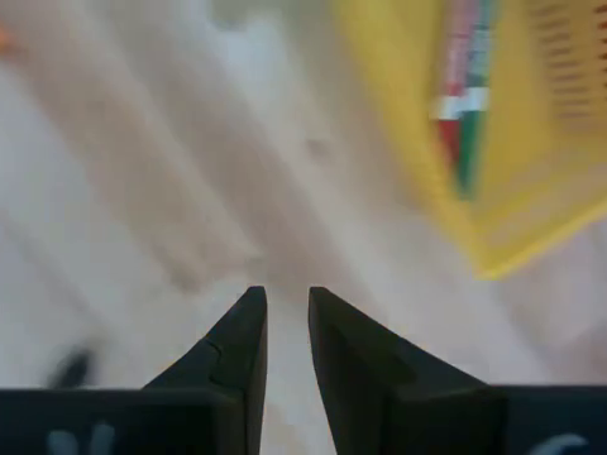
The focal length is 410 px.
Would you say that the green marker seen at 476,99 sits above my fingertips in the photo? Yes.
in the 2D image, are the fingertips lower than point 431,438 No.
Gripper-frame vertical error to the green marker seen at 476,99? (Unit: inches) Up by 2 inches.
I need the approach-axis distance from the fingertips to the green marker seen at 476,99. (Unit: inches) About 5 inches.
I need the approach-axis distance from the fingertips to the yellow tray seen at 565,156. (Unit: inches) About 5 inches.
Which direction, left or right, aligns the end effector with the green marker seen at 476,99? Right.
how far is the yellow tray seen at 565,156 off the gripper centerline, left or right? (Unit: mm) Right by 159 millimeters.
